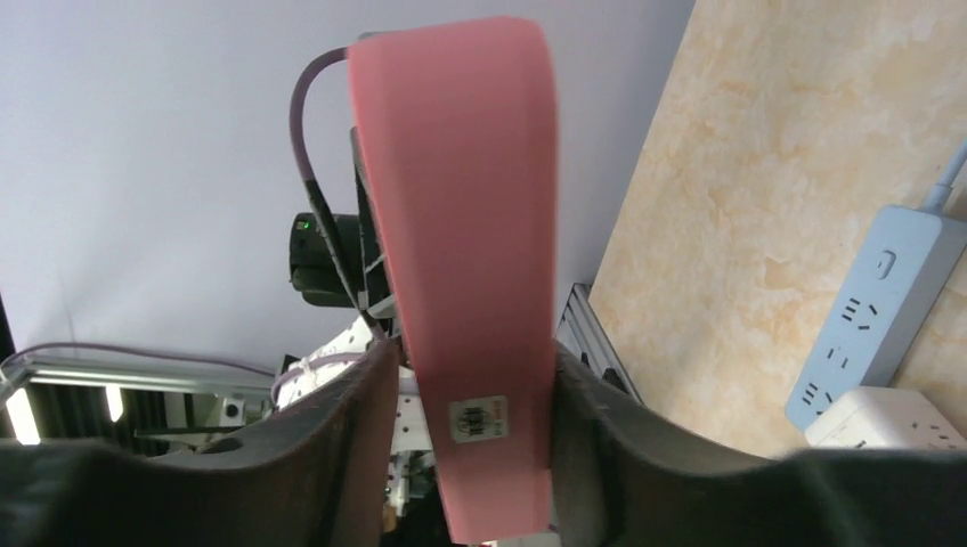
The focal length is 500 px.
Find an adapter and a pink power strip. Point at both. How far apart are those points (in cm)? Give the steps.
Adapter: at (911, 250), depth ≈ 30.4 cm
Pink power strip: at (452, 82), depth ≈ 7.4 cm
Offset in the image plane ≈ 27.2 cm
Depth offset = 30.4 − 7.4 = 23.0 cm
Straight-line distance = √(offset in the image plane² + depth offset²) = √(27.2² + 23.0²) = 35.6 cm
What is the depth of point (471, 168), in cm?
7.9
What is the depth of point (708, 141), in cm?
56.0
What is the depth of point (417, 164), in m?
0.08
